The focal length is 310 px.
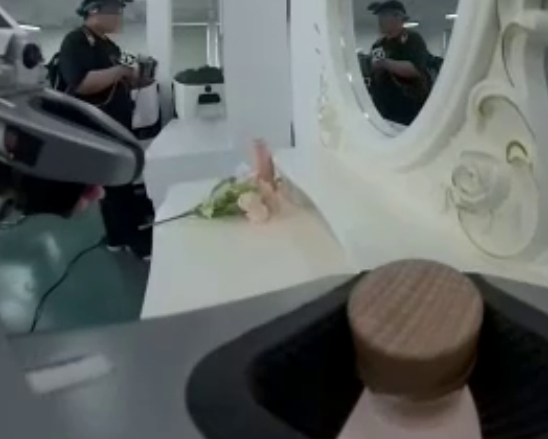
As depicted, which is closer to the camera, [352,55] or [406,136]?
[406,136]

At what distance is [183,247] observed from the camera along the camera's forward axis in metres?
0.636

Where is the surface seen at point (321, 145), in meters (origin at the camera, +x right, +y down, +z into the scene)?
(0.112, -0.184, 0.797)

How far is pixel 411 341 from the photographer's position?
0.073 m

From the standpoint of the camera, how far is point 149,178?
1293 mm

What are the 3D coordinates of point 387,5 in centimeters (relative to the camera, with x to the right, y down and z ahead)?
(16.5, -35.6, 42.7)

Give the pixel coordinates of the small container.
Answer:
[411,433]

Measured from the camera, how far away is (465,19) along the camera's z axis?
22.3 cm

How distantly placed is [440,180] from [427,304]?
0.328 metres

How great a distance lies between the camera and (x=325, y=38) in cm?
62.1

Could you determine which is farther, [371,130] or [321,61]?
[321,61]

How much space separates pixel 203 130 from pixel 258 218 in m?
1.146

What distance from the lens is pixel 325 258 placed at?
54.5 centimetres

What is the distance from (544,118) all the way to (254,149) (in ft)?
2.197

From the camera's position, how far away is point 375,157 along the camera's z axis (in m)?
0.512

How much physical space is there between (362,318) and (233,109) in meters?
1.242

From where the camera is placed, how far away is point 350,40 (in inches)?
22.89

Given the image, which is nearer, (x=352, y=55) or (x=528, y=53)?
(x=528, y=53)
